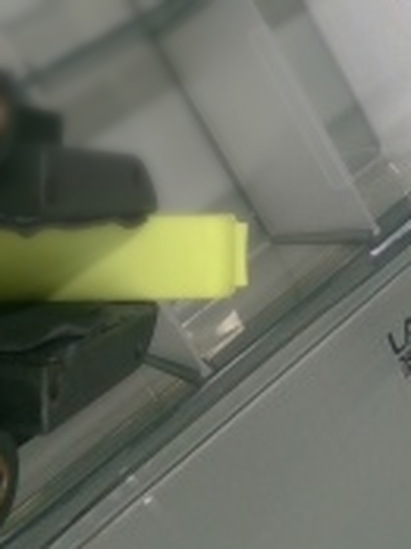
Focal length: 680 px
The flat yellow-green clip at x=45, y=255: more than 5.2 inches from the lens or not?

no

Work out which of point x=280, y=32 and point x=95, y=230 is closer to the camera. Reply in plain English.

Depth-wise, of point x=280, y=32 and point x=95, y=230, the nearer is point x=95, y=230.

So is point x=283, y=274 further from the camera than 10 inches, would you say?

no

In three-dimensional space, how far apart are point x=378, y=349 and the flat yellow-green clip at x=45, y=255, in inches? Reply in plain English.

From point x=378, y=349 to the flat yellow-green clip at x=45, y=255 it is 4.6 inches.

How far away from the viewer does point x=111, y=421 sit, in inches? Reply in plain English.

From the lens, point x=111, y=421 is about 6.4 inches away.

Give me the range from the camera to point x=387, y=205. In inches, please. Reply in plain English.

Relative to the camera, point x=387, y=205 sits at a depth of 6.5 inches.

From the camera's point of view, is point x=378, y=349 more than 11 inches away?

no

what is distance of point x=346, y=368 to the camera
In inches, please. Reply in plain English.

From where the picture was taken, point x=346, y=368 is about 7.0 inches away.

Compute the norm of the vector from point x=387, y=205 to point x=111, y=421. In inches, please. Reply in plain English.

The Euclidean distance from point x=387, y=205 to point x=111, y=421 measures 3.3 inches.

